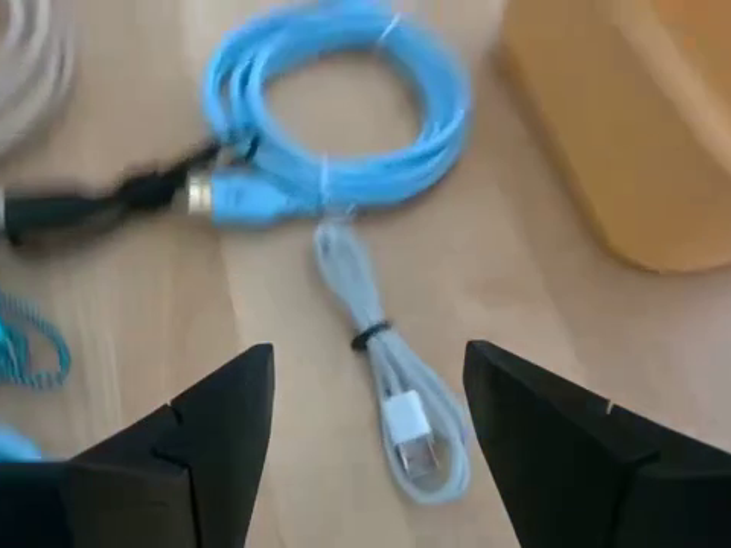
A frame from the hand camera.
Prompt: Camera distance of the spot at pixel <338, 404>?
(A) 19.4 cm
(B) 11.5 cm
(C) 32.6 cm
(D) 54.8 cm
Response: (A)

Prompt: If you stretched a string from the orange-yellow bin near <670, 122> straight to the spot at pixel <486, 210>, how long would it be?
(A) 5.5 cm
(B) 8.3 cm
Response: (B)

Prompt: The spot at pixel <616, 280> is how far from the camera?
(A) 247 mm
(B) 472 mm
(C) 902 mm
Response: (A)

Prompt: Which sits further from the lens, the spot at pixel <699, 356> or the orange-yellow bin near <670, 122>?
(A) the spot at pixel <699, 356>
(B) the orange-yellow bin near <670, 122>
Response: (A)

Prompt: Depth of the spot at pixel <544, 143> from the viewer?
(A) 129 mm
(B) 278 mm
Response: (B)

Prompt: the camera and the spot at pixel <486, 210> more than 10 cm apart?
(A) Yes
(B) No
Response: (A)

